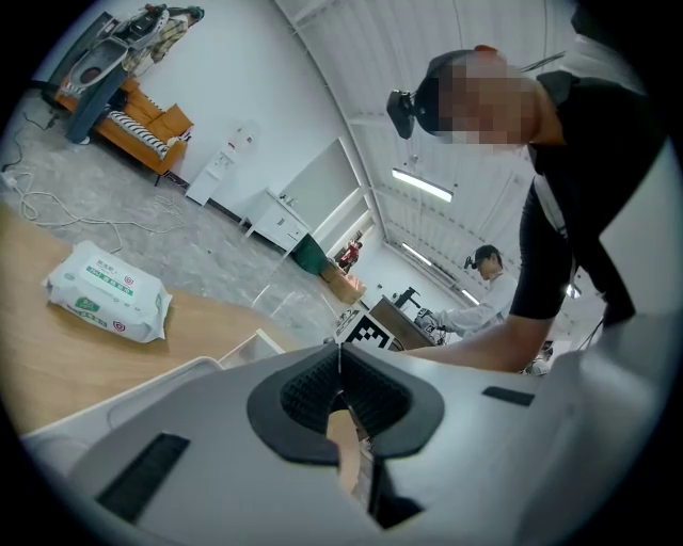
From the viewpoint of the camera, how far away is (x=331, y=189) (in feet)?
11.90

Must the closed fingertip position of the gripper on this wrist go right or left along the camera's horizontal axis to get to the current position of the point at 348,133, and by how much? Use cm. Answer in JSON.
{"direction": "right", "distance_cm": 16.9}

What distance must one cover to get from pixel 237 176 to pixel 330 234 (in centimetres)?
286.4

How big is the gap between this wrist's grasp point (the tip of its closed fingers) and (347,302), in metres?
4.35

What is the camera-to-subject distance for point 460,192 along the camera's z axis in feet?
7.44

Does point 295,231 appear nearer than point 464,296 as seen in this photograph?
Yes

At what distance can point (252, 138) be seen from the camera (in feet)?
5.79

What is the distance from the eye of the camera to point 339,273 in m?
4.34

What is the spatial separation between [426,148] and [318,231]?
3.08 meters

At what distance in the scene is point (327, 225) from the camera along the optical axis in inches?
167.21

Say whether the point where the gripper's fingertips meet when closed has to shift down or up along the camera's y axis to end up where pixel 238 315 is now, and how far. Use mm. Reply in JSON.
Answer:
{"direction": "down", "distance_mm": 75}

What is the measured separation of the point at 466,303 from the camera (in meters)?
4.03

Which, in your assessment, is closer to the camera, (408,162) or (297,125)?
(297,125)

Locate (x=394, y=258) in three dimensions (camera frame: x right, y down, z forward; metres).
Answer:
(1.703, -0.305, 4.907)

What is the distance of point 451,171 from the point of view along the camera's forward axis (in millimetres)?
2055

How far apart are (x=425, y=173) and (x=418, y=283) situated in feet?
10.17

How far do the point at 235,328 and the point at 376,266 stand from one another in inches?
192.96

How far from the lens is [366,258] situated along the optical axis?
516.2cm

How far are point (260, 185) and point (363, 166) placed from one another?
257.6 cm

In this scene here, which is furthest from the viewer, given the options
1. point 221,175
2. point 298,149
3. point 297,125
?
point 298,149

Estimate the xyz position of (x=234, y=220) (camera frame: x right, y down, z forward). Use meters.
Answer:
(-1.885, -0.859, 2.516)

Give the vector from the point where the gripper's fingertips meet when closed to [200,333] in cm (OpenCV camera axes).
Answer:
(-29.0, 7.8, 14.1)

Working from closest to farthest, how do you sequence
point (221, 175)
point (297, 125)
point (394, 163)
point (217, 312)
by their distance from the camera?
1. point (217, 312)
2. point (221, 175)
3. point (297, 125)
4. point (394, 163)

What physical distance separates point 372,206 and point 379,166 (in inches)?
56.97

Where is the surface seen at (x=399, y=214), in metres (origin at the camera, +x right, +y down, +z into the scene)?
(1.771, -1.592, 4.507)

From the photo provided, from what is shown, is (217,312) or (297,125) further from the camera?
(297,125)

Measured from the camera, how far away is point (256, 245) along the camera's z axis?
8.084 ft
